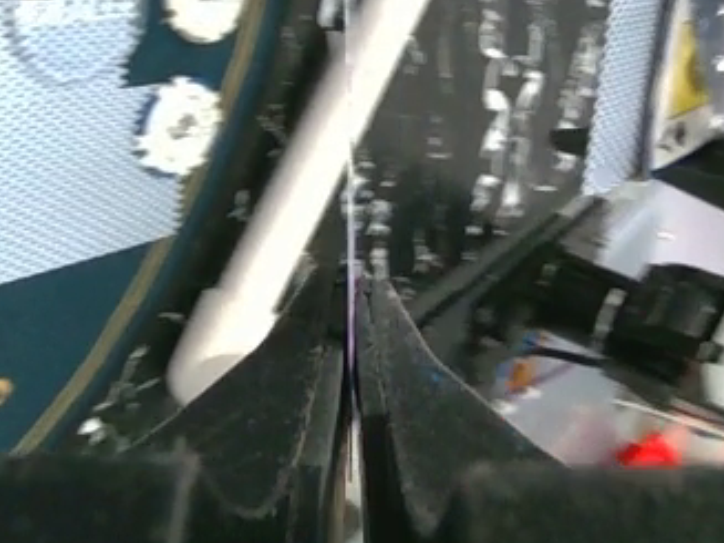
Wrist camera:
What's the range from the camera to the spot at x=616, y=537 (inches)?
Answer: 1.3 in
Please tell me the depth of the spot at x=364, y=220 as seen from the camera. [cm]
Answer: 50.4 cm
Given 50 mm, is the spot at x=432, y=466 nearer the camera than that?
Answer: no
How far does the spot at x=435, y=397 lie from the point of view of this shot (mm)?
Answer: 94 mm
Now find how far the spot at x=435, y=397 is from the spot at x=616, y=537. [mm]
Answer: 61 mm
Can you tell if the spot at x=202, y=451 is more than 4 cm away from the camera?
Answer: yes
